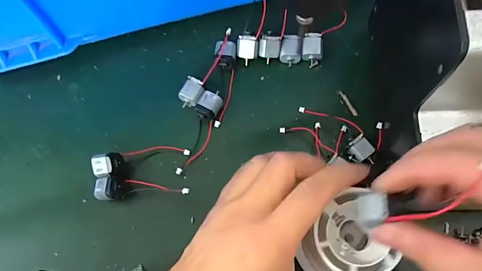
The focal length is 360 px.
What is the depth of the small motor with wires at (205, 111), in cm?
31.3
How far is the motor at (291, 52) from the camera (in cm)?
33.3
